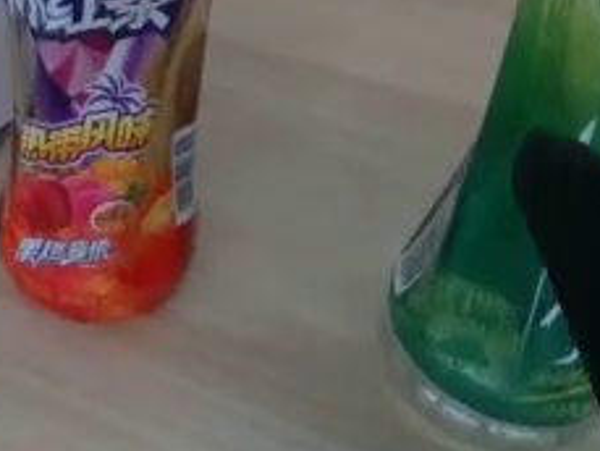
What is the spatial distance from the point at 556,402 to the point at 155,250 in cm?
11.2

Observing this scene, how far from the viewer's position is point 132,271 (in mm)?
248

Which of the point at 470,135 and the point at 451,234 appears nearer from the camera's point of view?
the point at 451,234

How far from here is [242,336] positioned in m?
0.277

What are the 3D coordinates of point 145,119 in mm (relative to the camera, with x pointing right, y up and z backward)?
(-39, 26, -210)

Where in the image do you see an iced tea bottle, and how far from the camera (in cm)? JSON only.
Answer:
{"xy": [95, 11], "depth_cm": 18.2}

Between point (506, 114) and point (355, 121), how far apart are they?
16.6 cm

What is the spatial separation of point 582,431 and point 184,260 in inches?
4.73

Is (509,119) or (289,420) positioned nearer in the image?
(509,119)

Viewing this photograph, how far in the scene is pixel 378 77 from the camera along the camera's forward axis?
0.386m

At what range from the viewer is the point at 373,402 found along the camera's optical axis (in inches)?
10.58

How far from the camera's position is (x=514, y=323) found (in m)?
0.221

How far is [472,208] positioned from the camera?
0.218 m

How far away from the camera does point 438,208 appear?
244mm

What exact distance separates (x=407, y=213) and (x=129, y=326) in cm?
11.4

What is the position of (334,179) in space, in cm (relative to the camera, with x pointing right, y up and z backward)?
(1.1, 1.8, -33.6)

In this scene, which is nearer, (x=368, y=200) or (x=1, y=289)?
(x=1, y=289)

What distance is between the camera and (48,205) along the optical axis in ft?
0.756
